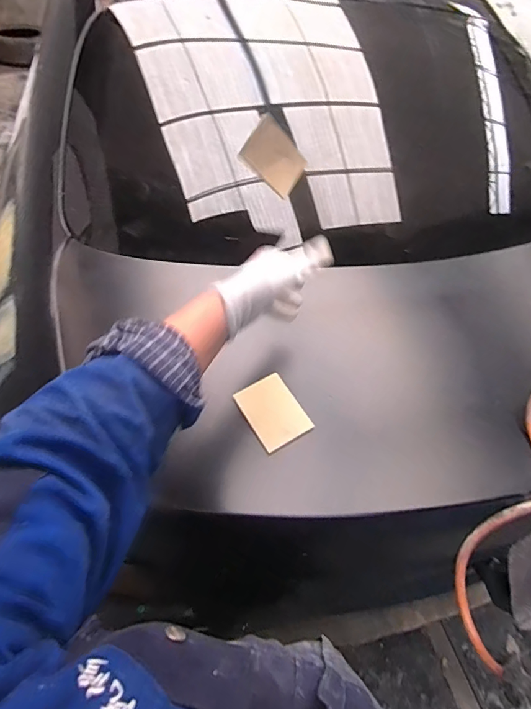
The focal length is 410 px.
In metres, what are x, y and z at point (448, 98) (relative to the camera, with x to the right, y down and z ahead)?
(1.003, -1.404, 2.251)

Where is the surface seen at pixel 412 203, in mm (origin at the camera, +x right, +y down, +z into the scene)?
(896, -919, 2494)

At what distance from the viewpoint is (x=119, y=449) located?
335 millimetres

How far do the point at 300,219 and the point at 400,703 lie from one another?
173.7 cm

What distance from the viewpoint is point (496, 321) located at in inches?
27.60

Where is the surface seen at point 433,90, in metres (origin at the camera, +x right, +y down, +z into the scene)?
(0.942, -1.473, 2.294)

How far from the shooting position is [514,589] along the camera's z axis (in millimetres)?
338

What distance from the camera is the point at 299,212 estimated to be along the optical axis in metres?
1.809

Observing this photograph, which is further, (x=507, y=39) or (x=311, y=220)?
(x=311, y=220)

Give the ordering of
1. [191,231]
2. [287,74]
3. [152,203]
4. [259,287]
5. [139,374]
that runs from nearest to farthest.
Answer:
[139,374] < [259,287] < [152,203] < [191,231] < [287,74]

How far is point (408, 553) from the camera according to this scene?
70.3 cm

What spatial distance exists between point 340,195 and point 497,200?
2.347 ft

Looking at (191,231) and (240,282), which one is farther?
(191,231)

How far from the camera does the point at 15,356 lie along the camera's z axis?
2.308 feet

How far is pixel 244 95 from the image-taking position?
2.224m

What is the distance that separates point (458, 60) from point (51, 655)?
2.816 meters

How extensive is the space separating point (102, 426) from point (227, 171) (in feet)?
5.919

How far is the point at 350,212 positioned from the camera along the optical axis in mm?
1946

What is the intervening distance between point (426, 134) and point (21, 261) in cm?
237.6

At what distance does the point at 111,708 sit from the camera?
19.8cm

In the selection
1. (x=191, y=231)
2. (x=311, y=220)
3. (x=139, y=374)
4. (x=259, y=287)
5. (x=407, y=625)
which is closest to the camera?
(x=139, y=374)

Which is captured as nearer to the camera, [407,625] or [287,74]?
[407,625]

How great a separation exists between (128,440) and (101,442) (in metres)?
0.022
